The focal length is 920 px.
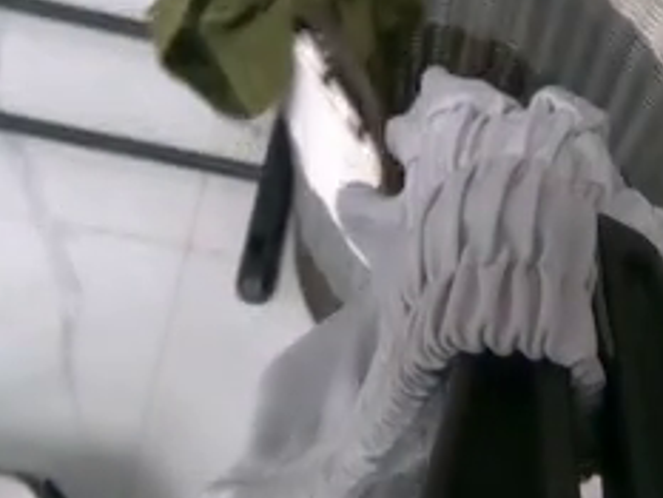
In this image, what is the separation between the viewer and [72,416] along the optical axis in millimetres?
954

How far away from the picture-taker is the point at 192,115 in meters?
1.067

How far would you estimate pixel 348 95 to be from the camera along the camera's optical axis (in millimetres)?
550

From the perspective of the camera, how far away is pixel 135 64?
3.557 feet

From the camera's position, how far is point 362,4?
584 mm

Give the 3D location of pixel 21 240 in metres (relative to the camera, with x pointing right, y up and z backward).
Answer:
(-0.311, 0.008, -1.011)

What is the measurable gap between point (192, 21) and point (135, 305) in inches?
17.99

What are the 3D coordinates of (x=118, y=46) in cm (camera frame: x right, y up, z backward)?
(-23.2, 22.6, -109.0)

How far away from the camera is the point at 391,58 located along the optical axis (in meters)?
0.636

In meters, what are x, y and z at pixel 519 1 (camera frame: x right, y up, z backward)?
(0.181, 0.238, -0.875)

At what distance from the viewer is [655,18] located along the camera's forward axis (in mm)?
734

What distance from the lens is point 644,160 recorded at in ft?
2.731

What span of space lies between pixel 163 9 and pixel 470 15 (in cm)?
38.7

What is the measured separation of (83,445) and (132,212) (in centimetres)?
24.6

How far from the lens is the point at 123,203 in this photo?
1.028 m
